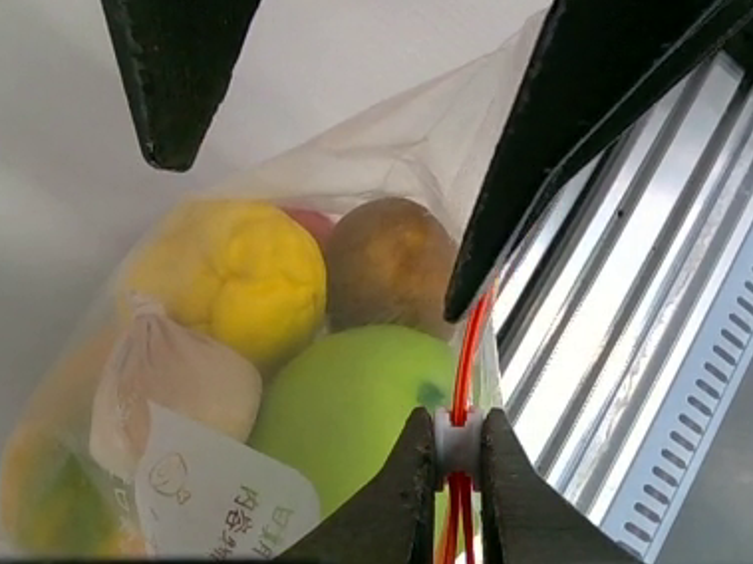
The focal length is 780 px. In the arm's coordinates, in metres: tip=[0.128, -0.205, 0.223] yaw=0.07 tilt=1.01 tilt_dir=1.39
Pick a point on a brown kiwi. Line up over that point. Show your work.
Brown kiwi: at (386, 261)
Where the gripper would land: (368, 416)
Offset right in the image ≈ 0.015 m
Offset up in the image ≈ 0.051 m
Image right, in the arm's axes = (cos(yaw), sin(yaw)) = (cos(0.07), sin(0.07)) = (0.998, 0.070)
Image up, in the arm's axes = (-sin(yaw), cos(yaw)) = (-0.070, 0.998)
Move = offset right × image right + offset up × image up = 0.015 × (0.998, 0.070) + 0.051 × (-0.070, 0.998) = (0.011, 0.052) m
Target = tip + move = (0.128, -0.205) + (0.011, 0.052) = (0.139, -0.153) m
Distance to move = √(0.011² + 0.052²) = 0.053 m
Lined up already (within 0.02 m)? 0.053 ≥ 0.02, so no
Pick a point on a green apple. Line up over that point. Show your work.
Green apple: at (350, 410)
Where the gripper would land: (368, 416)
Offset right in the image ≈ -0.004 m
Offset up in the image ≈ 0.001 m
Image right, in the arm's axes = (cos(yaw), sin(yaw)) = (cos(0.07), sin(0.07)) = (0.998, 0.070)
Image up, in the arm's axes = (-sin(yaw), cos(yaw)) = (-0.070, 0.998)
Move = offset right × image right + offset up × image up = -0.004 × (0.998, 0.070) + 0.001 × (-0.070, 0.998) = (-0.004, 0.001) m
Target = tip + move = (0.128, -0.205) + (-0.004, 0.001) = (0.124, -0.204) m
Distance to move = √((-0.004)² + 0.001²) = 0.004 m
Lined up already (within 0.02 m)? 0.004 < 0.02, so yes
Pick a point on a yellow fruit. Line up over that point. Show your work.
Yellow fruit: at (231, 277)
Where the gripper would land: (368, 416)
Offset right in the image ≈ -0.036 m
Offset up in the image ≈ 0.043 m
Image right, in the arm's axes = (cos(yaw), sin(yaw)) = (cos(0.07), sin(0.07)) = (0.998, 0.070)
Image up, in the arm's axes = (-sin(yaw), cos(yaw)) = (-0.070, 0.998)
Move = offset right × image right + offset up × image up = -0.036 × (0.998, 0.070) + 0.043 × (-0.070, 0.998) = (-0.039, 0.040) m
Target = tip + move = (0.128, -0.205) + (-0.039, 0.040) = (0.089, -0.165) m
Distance to move = √((-0.039)² + 0.040²) = 0.056 m
Lined up already (within 0.02 m)? 0.056 ≥ 0.02, so no
